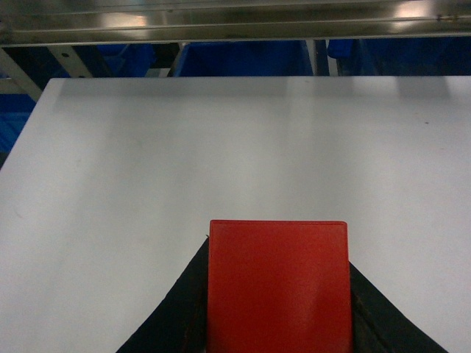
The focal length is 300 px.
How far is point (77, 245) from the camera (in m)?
0.30
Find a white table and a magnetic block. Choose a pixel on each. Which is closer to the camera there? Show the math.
White table: pixel (147, 184), depth ≈ 32.4 cm
Magnetic block: pixel (277, 284), depth ≈ 7.1 cm
Depths: 7.1 < 32.4
Closer to the camera: magnetic block
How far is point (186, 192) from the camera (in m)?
0.32
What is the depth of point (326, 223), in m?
0.07
